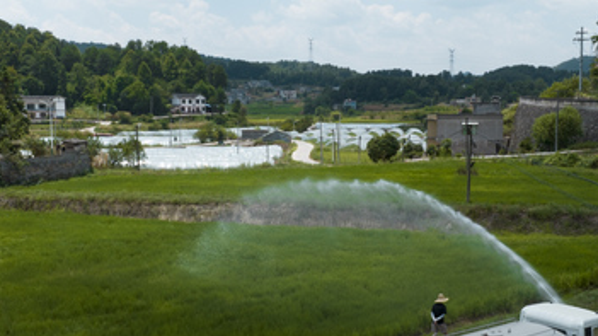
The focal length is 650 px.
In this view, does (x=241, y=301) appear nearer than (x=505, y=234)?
Yes

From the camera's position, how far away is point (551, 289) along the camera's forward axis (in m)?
24.1

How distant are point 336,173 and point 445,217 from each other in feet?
69.2

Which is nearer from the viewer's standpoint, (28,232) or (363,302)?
(363,302)

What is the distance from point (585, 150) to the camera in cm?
6826

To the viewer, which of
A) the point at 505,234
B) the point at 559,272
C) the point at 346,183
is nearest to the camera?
the point at 559,272

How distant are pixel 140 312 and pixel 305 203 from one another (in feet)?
73.0

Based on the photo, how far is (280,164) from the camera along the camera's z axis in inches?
2947

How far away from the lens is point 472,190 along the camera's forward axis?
1845 inches

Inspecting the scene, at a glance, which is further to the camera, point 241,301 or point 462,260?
point 462,260

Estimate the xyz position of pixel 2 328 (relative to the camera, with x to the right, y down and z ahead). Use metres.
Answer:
(-9.13, 4.94, 20.24)

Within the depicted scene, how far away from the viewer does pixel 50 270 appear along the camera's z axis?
27.9m

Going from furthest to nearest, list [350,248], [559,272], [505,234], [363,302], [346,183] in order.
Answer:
[346,183] > [505,234] > [350,248] > [559,272] > [363,302]

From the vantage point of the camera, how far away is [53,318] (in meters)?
21.4

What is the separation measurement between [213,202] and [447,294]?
23.7m

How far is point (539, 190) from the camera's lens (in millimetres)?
46902

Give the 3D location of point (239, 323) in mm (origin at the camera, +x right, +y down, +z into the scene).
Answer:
(-1865, 4882, 20429)

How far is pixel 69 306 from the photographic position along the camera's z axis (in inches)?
884

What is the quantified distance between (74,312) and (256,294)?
6265 mm

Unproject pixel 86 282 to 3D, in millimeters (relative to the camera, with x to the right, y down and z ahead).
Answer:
(-8306, 4469, 25589)

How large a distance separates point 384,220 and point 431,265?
12682 mm

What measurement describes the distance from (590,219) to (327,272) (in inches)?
798

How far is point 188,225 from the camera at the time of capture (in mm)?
39202
